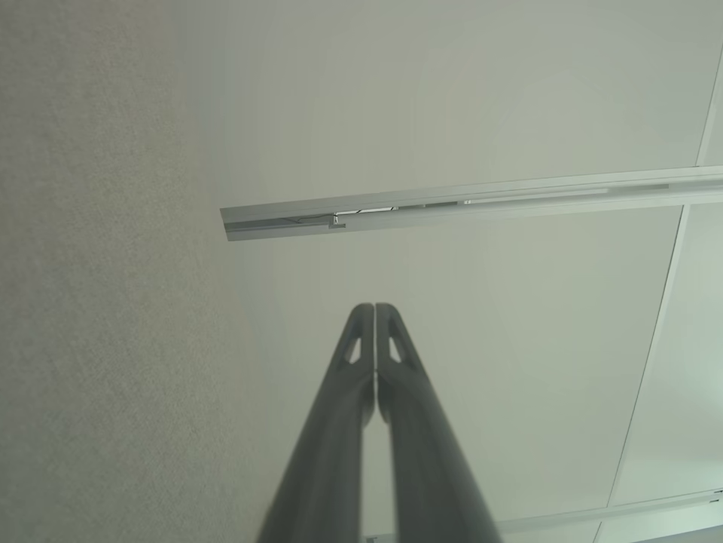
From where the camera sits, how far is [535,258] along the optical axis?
0.77 meters

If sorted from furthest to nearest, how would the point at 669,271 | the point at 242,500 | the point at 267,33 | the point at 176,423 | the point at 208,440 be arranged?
the point at 669,271 → the point at 267,33 → the point at 242,500 → the point at 208,440 → the point at 176,423

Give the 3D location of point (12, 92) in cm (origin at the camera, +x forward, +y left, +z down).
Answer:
(16.7, 15.7, -8.1)

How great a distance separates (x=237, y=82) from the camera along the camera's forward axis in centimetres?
66.9

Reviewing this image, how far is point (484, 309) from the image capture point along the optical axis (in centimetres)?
82.7

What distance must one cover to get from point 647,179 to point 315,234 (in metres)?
0.67

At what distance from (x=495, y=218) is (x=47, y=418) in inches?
29.12

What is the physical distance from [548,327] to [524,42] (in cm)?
59.6

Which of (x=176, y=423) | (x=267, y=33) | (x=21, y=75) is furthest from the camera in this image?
(x=267, y=33)

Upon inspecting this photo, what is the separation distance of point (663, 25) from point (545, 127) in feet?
0.83

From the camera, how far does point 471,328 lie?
842 mm

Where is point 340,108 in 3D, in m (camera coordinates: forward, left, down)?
(0.691, 0.037, -0.300)

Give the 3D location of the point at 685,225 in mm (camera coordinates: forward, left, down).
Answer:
(726, -684, -98)

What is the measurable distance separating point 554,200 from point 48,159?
2.508ft

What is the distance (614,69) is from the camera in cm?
67.5

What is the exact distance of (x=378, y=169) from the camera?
2.399 ft

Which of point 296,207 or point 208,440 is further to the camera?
point 296,207

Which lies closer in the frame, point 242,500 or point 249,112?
point 242,500

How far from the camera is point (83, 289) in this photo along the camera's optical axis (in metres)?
0.20

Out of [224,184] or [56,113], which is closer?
[56,113]

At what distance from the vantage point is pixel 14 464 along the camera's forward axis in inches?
5.95

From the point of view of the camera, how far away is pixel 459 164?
733 mm

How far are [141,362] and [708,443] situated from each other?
1380mm
